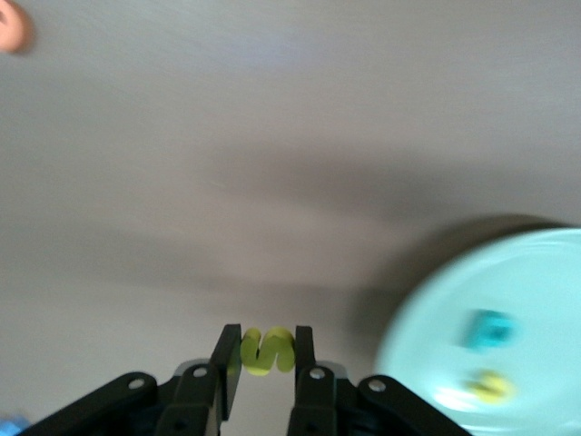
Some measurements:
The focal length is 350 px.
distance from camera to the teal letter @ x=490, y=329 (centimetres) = 23
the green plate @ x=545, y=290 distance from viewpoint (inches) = 9
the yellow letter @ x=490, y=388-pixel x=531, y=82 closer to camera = pixel x=531, y=82
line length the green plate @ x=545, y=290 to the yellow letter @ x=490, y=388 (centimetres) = 8
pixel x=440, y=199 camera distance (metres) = 0.21
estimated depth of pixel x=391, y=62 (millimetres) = 187
